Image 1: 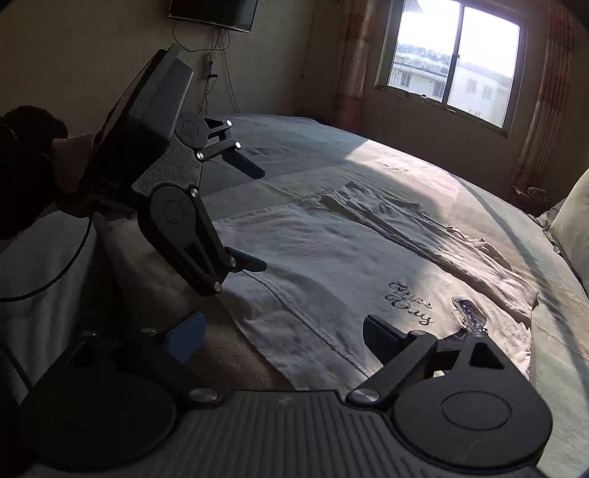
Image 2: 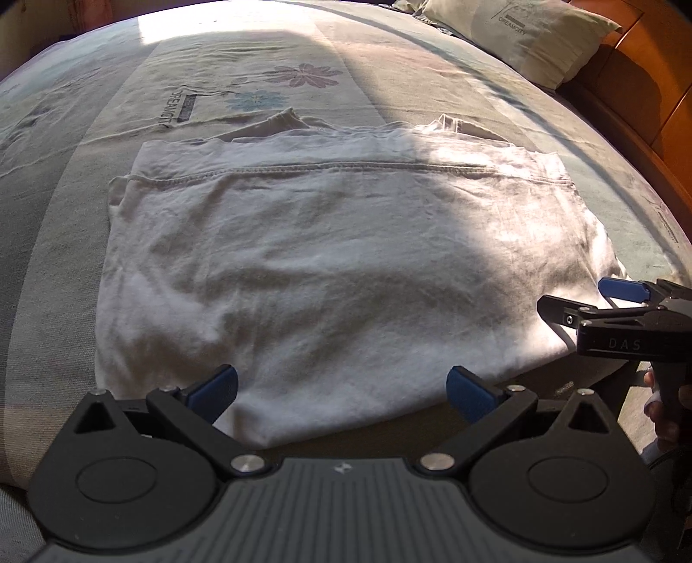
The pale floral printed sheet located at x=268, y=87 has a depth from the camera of 0.3 meters.
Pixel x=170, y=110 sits 0.3 meters from the camera.
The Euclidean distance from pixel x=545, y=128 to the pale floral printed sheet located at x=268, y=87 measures 0.4 meters.
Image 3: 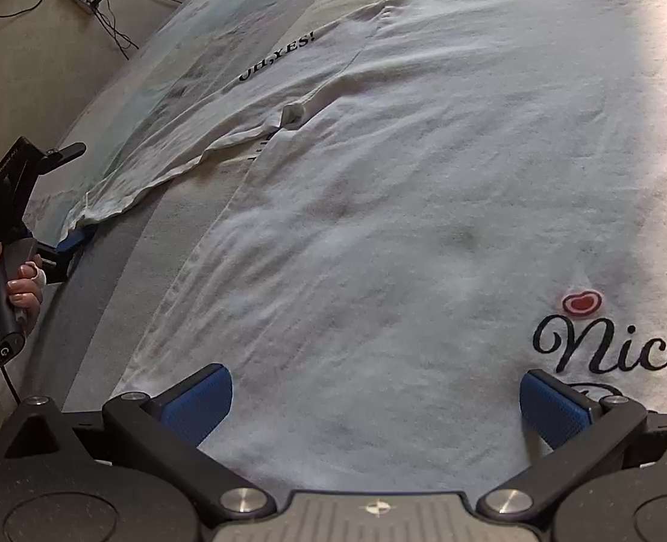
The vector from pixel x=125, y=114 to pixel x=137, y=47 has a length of 1.3 meters.
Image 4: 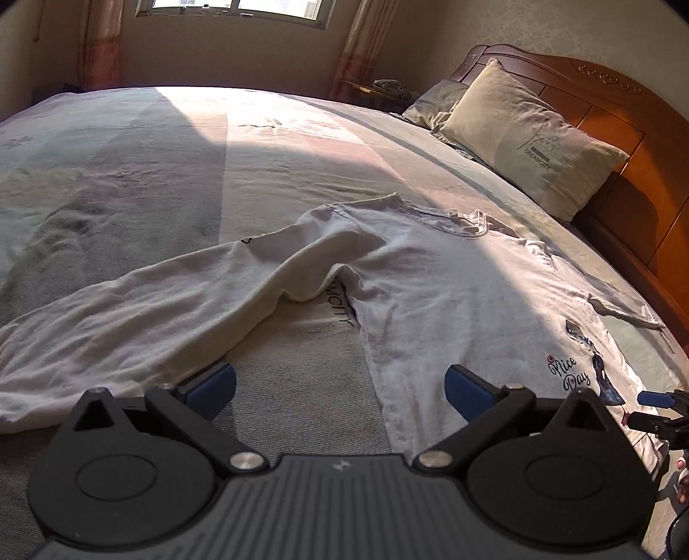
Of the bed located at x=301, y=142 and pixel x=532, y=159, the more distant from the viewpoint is pixel x=532, y=159.
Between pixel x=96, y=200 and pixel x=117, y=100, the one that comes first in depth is pixel x=96, y=200.
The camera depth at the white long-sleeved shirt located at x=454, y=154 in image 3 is 0.2 meters.
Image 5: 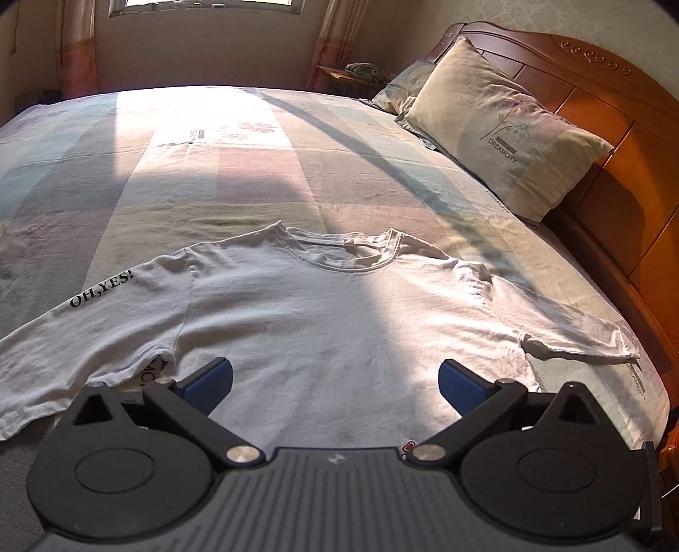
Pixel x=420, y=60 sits 1.3 meters from the camera.
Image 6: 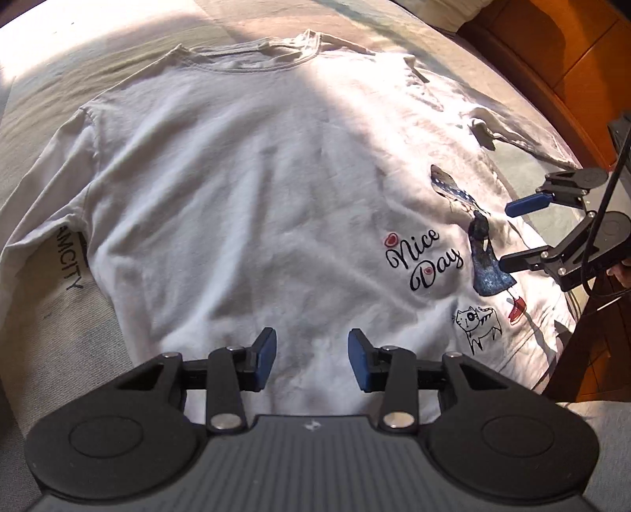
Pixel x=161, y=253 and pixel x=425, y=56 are 0.6 meters apart.
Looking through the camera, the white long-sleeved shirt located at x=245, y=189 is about 0.2 meters away.
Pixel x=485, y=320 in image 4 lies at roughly 0.3 meters from the camera.
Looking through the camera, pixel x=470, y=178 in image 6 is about 0.3 meters away.
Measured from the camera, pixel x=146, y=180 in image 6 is 0.2 meters away.
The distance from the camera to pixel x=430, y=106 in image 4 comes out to 1.4 meters.
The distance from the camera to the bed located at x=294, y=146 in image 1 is 0.9 meters.
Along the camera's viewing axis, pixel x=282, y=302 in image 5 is 0.4 meters out.
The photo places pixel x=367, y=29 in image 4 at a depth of 1.7 meters.
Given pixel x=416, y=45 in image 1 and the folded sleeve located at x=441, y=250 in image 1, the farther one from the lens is pixel x=416, y=45 in image 1.
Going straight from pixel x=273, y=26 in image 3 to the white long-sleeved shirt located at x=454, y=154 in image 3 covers 0.4 meters.
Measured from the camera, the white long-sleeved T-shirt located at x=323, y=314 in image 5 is 0.4 meters away.
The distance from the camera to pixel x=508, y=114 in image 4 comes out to 0.9 meters.
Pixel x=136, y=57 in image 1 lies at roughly 1.2 meters from the camera.
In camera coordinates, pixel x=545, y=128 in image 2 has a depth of 0.4 meters.
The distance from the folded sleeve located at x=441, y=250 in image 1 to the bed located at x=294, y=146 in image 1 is 0.6 meters.
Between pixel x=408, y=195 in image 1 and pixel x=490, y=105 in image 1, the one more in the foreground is pixel x=408, y=195 in image 1.
